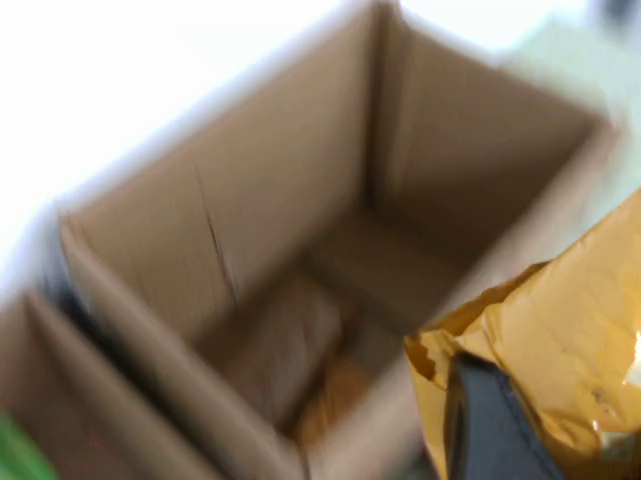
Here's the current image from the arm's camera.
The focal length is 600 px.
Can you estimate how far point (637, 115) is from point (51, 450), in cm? 59.3 centimeters.
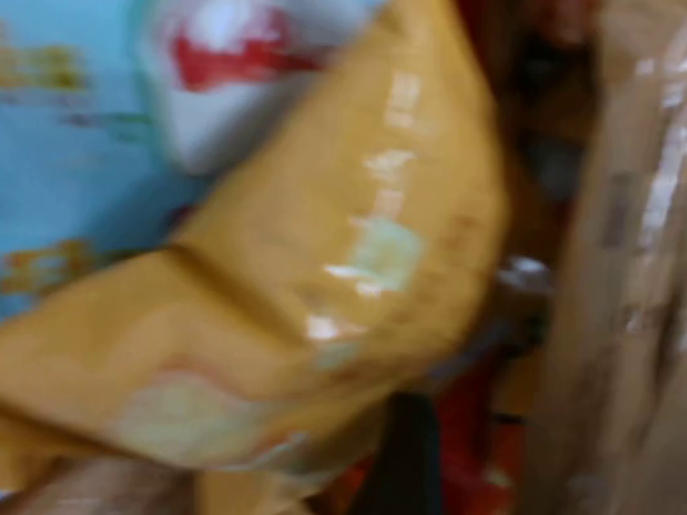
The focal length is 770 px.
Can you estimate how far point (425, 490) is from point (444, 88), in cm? 4.7 centimeters.
